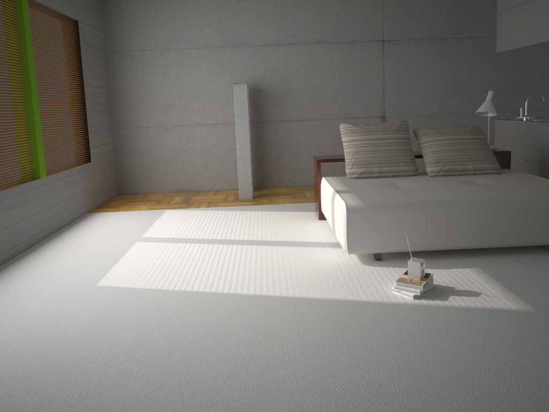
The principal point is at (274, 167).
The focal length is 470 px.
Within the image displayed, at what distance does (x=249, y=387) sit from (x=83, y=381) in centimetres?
85

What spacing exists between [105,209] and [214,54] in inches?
115

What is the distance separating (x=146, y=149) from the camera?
777cm

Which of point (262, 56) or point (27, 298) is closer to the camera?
point (27, 298)

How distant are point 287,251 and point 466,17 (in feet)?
17.8

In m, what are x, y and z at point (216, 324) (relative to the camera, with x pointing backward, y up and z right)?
(-2.98, -0.98, -0.36)

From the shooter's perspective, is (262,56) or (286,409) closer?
(286,409)

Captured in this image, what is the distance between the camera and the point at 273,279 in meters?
3.71

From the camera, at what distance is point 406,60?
7.68 meters

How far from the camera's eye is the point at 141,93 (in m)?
7.65

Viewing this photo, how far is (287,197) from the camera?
6976 millimetres

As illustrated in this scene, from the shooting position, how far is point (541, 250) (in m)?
4.12

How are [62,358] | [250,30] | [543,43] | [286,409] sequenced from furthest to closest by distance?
[250,30]
[543,43]
[62,358]
[286,409]

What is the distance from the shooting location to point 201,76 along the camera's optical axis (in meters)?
7.64

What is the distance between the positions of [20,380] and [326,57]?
6.32 metres

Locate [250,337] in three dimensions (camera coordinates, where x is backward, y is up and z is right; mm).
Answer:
(-2785, -996, -143)

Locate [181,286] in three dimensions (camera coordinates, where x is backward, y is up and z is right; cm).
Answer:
(-365, -91, -72)

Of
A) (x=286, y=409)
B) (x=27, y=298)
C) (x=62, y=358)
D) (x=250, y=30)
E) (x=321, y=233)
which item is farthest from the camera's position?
(x=250, y=30)

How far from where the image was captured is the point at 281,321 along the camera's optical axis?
2975mm

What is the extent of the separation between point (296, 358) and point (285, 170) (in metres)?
5.42

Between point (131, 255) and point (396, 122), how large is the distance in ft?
10.5

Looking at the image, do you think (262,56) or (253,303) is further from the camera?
(262,56)

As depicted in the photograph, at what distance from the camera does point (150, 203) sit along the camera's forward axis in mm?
7003
